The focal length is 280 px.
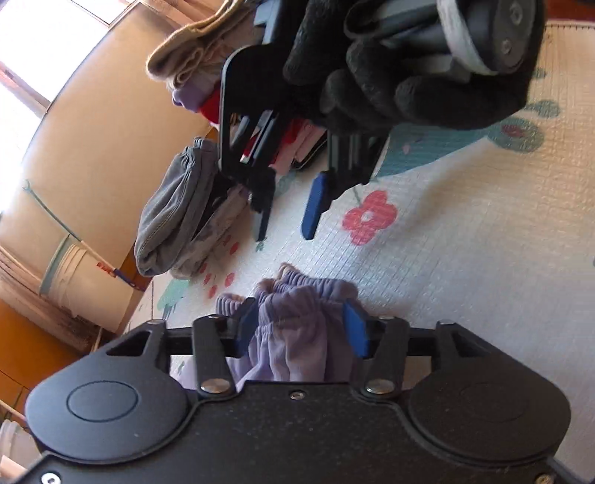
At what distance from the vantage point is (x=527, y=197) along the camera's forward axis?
133 mm

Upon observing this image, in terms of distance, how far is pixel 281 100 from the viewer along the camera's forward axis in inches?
5.96

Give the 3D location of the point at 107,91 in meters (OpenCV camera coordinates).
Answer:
(-0.983, -0.775, 1.028)

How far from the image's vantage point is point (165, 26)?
3.389ft

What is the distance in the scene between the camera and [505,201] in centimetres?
14.6

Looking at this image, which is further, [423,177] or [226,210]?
[226,210]

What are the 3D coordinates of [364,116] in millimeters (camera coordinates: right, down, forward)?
(28, -52, 105)

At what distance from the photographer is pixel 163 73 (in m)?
0.248

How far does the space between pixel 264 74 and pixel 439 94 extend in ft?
0.337

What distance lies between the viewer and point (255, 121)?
0.518ft

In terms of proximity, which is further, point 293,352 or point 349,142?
point 349,142

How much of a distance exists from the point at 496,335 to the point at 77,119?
5.487ft

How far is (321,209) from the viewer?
0.206 meters

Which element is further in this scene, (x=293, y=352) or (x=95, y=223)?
(x=95, y=223)

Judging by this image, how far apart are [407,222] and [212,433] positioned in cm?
19.9

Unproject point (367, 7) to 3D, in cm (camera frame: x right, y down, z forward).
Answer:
(2.7, -9.3, 7.8)

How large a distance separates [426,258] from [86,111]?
1.594m

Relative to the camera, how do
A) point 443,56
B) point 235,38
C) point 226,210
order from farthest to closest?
1. point 226,210
2. point 235,38
3. point 443,56

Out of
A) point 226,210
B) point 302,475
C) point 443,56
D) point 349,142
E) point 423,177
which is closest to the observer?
point 302,475

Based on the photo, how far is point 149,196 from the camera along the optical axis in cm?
129.6

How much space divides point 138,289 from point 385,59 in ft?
4.383

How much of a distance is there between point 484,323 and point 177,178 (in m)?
0.477

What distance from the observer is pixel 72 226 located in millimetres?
1128
